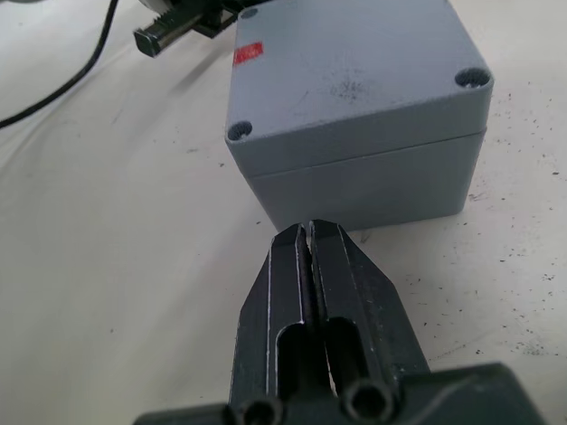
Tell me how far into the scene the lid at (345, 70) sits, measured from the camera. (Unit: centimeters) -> It's about 9.2 centimeters away.
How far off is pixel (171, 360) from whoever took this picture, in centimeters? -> About 11.8 centimeters from the camera.
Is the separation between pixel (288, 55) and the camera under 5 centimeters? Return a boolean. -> false
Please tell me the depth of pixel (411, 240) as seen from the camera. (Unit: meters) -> 0.121 meters or so.
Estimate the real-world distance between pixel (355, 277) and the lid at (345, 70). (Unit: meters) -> Somewhere around 0.054 meters.
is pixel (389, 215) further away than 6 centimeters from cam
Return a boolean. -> true
